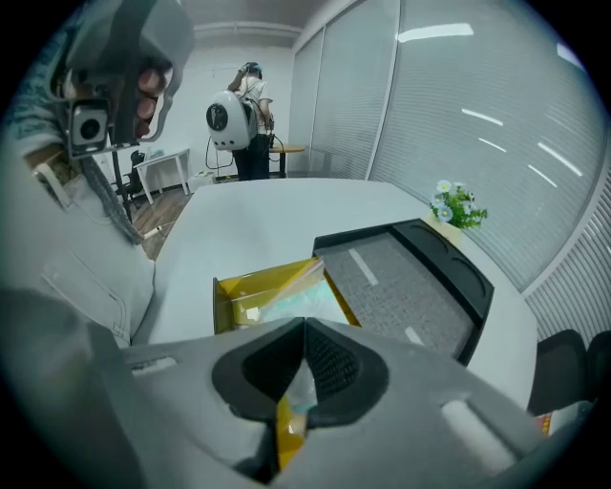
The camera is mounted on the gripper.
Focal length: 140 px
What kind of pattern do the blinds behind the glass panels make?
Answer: They make a pattern of thin, closely spaced horizontal lines.
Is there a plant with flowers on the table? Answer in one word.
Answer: Yes
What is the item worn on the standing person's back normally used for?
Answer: It is normally used for carrying things on your back.
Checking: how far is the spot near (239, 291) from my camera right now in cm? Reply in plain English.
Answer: The camera is 16.9 centimeters from the spot near (239, 291).
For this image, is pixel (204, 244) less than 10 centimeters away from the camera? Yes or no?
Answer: No
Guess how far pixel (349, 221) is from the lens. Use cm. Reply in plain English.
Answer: Around 35.9 centimeters.
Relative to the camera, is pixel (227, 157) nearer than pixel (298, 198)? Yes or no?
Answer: No
